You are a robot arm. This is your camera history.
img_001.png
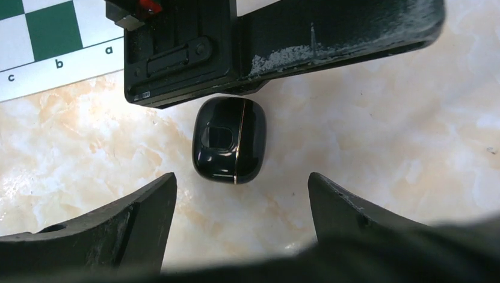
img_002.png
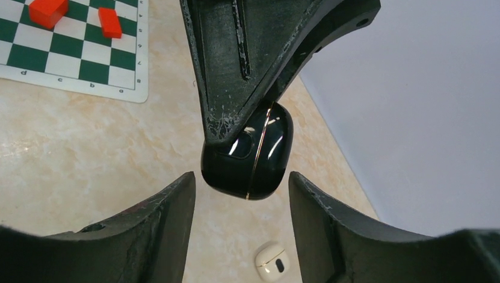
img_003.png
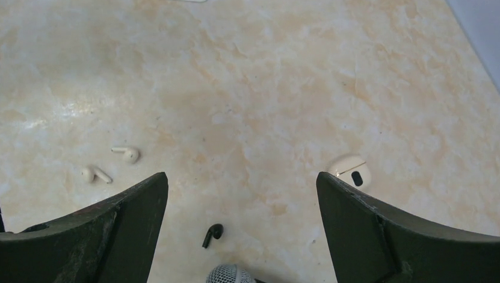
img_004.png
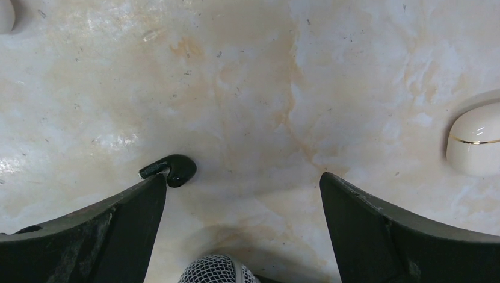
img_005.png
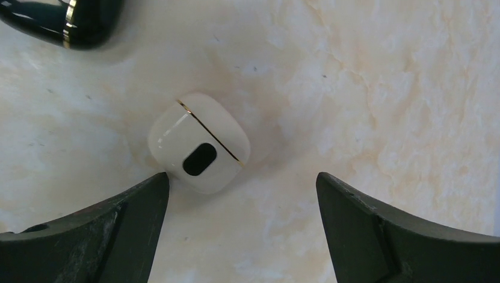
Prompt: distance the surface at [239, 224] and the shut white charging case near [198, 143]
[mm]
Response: Roughly 79 mm in a straight line.

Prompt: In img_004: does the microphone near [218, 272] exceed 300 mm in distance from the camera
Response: no

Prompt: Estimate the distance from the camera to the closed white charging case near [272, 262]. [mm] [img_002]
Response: I'd estimate 370 mm.

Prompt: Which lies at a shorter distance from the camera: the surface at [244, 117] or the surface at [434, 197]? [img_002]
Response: The surface at [244, 117].

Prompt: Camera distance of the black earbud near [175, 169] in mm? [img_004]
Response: 146 mm or so.

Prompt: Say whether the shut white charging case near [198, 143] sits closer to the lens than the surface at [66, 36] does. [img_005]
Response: no

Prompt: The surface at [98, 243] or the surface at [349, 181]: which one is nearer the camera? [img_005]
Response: The surface at [98, 243], it seems.

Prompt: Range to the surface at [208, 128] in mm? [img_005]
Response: Its depth is about 137 mm.

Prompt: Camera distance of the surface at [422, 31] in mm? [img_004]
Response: It's 139 mm away.

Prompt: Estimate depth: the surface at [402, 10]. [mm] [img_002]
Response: It's 508 mm away.

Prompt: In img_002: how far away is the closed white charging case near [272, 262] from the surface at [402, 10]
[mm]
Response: About 525 mm, straight-line.

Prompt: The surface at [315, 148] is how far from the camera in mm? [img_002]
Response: About 579 mm.

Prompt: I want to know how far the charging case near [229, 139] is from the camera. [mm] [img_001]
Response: Maybe 150 mm.

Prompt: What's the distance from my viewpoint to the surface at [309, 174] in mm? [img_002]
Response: 531 mm or so.

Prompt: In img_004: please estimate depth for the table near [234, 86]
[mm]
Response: 136 mm, roughly.

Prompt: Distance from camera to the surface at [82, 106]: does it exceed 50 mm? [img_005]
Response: yes

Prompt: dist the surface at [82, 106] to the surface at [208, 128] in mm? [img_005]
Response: My estimate is 62 mm.

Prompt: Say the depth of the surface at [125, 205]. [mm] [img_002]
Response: Looks like 322 mm.

